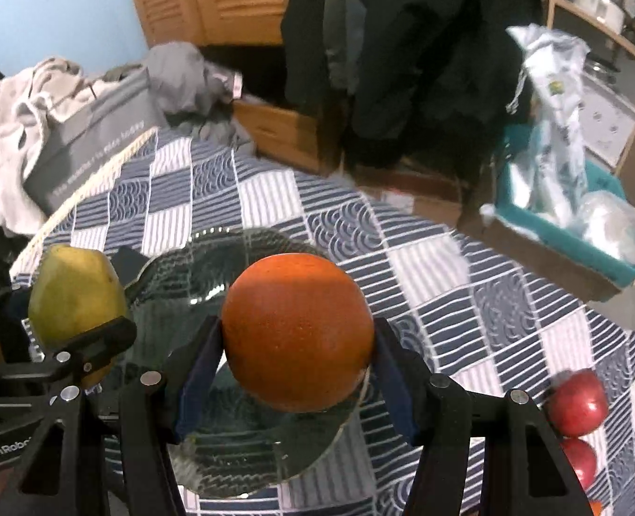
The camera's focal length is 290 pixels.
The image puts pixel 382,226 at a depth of 31 centimeters.
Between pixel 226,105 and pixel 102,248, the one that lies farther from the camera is pixel 226,105.
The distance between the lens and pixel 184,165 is 40 centimeters.
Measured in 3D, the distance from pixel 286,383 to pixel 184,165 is 41 centimeters.
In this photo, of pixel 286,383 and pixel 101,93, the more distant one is pixel 101,93.
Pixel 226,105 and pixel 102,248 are 68 centimeters apart.
